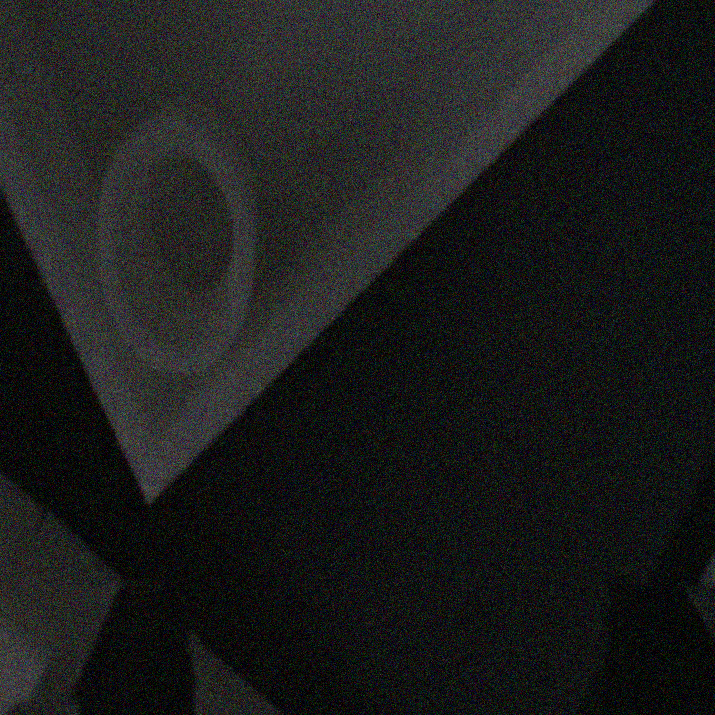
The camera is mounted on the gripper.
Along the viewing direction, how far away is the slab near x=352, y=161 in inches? Around 5.5 inches
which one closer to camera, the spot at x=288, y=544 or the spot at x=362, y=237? The spot at x=362, y=237
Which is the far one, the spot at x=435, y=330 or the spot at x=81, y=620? The spot at x=435, y=330
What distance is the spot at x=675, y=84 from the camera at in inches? Around 6.0 inches
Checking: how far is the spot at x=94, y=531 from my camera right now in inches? Around 5.9 inches
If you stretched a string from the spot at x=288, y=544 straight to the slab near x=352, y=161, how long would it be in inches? Around 2.8 inches
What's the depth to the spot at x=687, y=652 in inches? Around 2.8 inches
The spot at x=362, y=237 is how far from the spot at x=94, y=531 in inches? Around 3.8 inches
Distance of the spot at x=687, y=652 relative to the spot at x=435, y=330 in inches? Around 3.6 inches
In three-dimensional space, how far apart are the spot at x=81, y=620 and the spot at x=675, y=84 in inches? Around 6.7 inches
